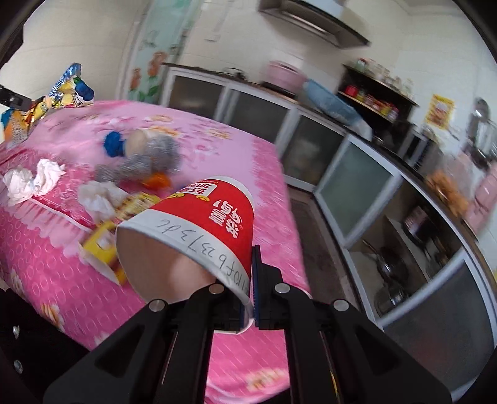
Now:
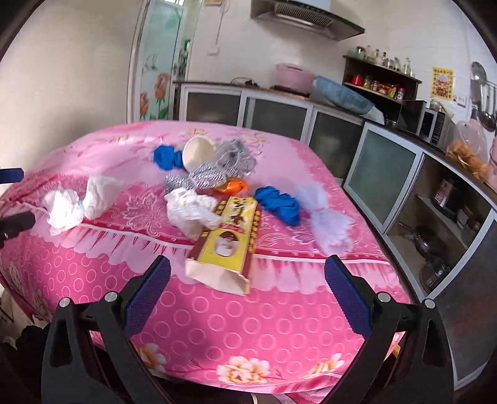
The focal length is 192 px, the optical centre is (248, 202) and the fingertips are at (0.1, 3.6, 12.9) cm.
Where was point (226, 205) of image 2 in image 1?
[132, 201]
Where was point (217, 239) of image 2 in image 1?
[105, 232]
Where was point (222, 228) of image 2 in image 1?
[113, 223]
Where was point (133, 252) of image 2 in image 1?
[56, 229]
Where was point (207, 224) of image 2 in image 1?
[102, 217]
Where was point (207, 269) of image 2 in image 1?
[90, 256]
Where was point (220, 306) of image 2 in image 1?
[100, 290]
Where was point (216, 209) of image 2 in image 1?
[121, 203]
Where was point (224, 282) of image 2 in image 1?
[104, 270]
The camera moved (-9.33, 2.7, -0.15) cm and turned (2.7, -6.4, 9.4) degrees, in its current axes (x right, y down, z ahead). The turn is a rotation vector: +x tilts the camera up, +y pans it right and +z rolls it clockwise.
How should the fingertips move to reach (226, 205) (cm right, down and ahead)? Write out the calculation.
Match in image 1: (132, 201)
Lens distortion: too large to triangulate
Estimated depth ≈ 21.9 cm
Right of the camera = (x − centre x) × depth / focal length = (226 − 248) × 21.9 / 192 = -2.5 cm
Down from the camera = (y − centre y) × depth / focal length = (205 − 202) × 21.9 / 192 = 0.3 cm
Offset = (right, down, depth) − fingertips = (-2.5, 0.3, 21.9) − (0.1, 3.6, 12.9) = (-2.6, -3.3, 9.0) cm
Between the fingers? no
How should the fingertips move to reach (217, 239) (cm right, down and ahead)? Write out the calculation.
Match in image 1: (105, 232)
Lens distortion: too large to triangulate
Estimated depth ≈ 16.7 cm
Right of the camera = (x − centre x) × depth / focal length = (217 − 248) × 16.7 / 192 = -2.7 cm
Down from the camera = (y − centre y) × depth / focal length = (239 − 202) × 16.7 / 192 = 3.2 cm
Offset = (right, down, depth) − fingertips = (-2.7, 3.2, 16.7) − (0.1, 3.6, 12.9) = (-2.8, -0.4, 3.8) cm
Between the fingers? no
